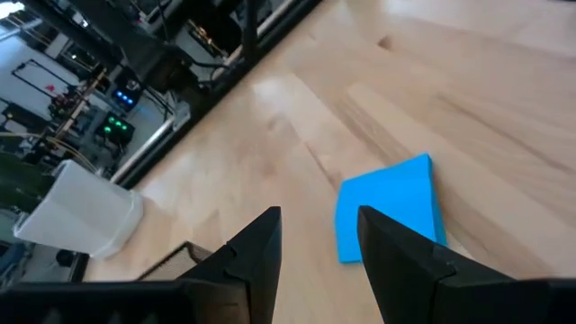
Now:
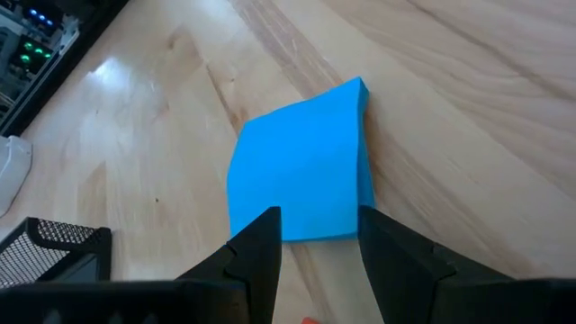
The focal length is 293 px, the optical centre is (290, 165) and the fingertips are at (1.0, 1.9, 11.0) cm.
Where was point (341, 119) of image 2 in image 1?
[416, 179]
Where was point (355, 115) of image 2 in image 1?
[427, 177]
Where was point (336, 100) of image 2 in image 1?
[410, 167]
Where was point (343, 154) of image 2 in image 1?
[420, 201]
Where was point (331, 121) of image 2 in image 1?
[409, 181]
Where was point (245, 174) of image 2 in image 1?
[349, 215]
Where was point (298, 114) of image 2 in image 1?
[382, 176]
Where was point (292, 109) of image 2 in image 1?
[378, 173]
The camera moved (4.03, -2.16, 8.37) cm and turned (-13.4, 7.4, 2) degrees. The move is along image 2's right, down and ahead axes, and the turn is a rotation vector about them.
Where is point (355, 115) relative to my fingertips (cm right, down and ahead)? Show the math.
Match in image 1: (427, 177)
Lens distortion: small
Without the rotation = (427, 177) rotated by (13.4, -7.4, -2) degrees = (384, 105)
Shift in x = 384 - 355 = 29 px
Pixels from centre = 384 - 290 = 94 px
Depth = (focal length * move right - pixels from centre * move ahead) / shift = (293 * 4.03 - 94 * 8.37) / 29 = (1180.79 - 786.78) / 29 = 394.01 / 29 = 13.6 cm
Right of the camera = (x - centre x) * depth / focal length = (355 - 290) * 13.6 / 293 = 3.0 cm
Down from the camera = (y - centre y) * depth / focal length = (115 - 165) * 13.6 / 293 = -2.3 cm
Offset = (right, down, depth) - fingertips = (3.0, -2.3, 13.6) - (1.0, 1.9, 11.0) = (2.0, -4.2, 2.6) cm
Between the fingers? no
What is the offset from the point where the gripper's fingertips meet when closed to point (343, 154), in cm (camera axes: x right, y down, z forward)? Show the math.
Match in image 1: (420, 201)
Lens distortion: small
Without the rotation = (420, 201) rotated by (13.4, -7.4, -2) degrees = (377, 128)
Shift in x = 377 - 343 = 34 px
Pixels from centre = 377 - 290 = 87 px
Depth = (focal length * move right - pixels from centre * move ahead) / shift = (293 * 4.03 - 87 * 8.37) / 34 = (1180.79 - 728.19) / 34 = 452.6 / 34 = 13.3 cm
Right of the camera = (x - centre x) * depth / focal length = (343 - 290) * 13.3 / 293 = 2.4 cm
Down from the camera = (y - centre y) * depth / focal length = (154 - 165) * 13.3 / 293 = -0.5 cm
Offset = (right, down, depth) - fingertips = (2.4, -0.5, 13.3) - (1.0, 1.9, 11.0) = (1.4, -2.4, 2.3) cm
Between the fingers? no
